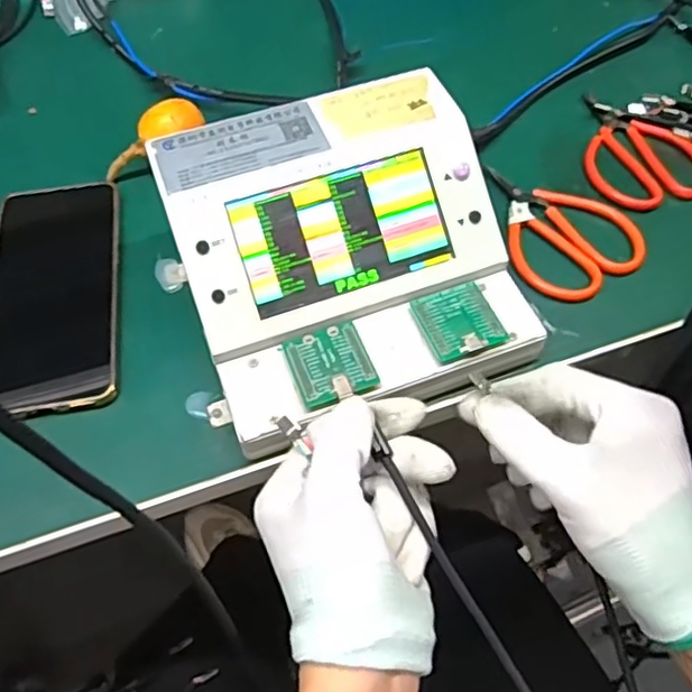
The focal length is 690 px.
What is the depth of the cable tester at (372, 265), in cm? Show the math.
Opposite edges: (192, 300), (490, 197)
Physical span ≈ 16.9 cm
Span in the image = √((490 − 192)² + (300 − 197)²) = 315 px
Distance = focal length × physical span ÷ span in the image = 690 × 16.9 ÷ 315 = 37.0 cm
